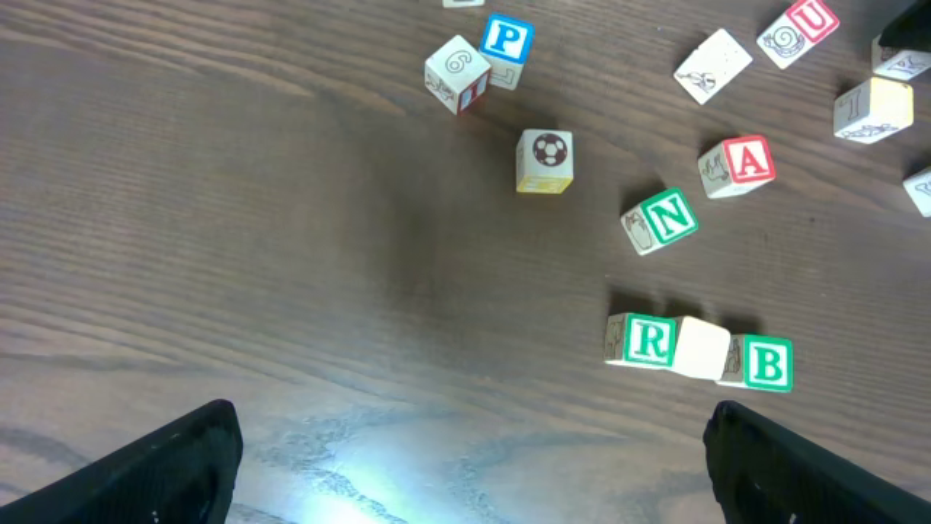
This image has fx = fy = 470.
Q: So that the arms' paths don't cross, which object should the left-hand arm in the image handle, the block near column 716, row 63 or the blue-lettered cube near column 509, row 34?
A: the blue-lettered cube
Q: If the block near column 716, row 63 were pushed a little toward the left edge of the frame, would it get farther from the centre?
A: no
